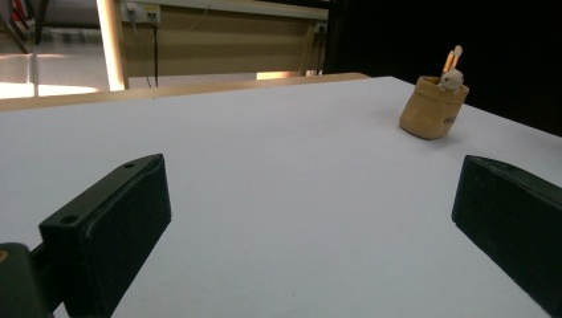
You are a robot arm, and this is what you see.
Operator: how about the surface at (x=261, y=60), is it farther than 300 cm from the camera
Answer in JSON.
Robot: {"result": false}
Operator: Tell me whether the surface at (x=545, y=273) is closer to the camera than the surface at (x=328, y=151). Answer in JSON.
Robot: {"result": true}
Operator: Less than 9 cm between the lens and the surface at (x=61, y=269)? Answer in JSON.
Robot: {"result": true}
Operator: The surface at (x=239, y=192) — depth? Measure in cm. Roughly is fine. Answer in JSON.
Robot: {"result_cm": 26}
Operator: From the camera's viewpoint, is the surface at (x=420, y=269) closer in than the surface at (x=493, y=151)? Answer in JSON.
Robot: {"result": true}
